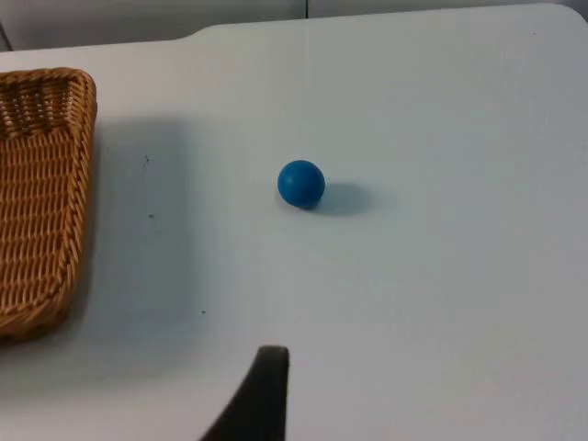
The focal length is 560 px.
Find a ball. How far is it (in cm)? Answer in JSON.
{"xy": [302, 184], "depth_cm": 49.6}
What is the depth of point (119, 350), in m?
0.434
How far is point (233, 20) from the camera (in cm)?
77.1
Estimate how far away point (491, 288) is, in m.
0.462
